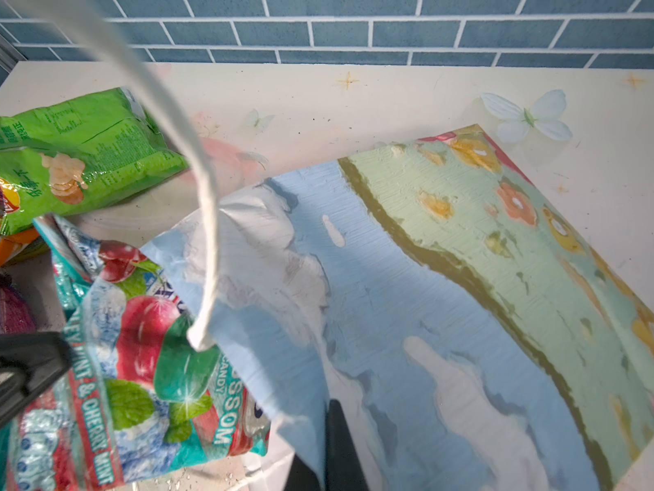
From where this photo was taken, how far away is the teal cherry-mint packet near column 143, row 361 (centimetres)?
It's roughly 12.2cm from the lens.
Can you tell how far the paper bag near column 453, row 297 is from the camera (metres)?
Close to 0.130m.
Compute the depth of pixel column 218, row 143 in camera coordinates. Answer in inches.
16.2in from the camera.
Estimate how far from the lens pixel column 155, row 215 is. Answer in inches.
Approximately 14.7in.
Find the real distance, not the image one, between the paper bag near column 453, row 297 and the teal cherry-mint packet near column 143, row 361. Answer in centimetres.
Looks like 14.5cm.
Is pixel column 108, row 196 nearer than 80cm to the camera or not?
yes
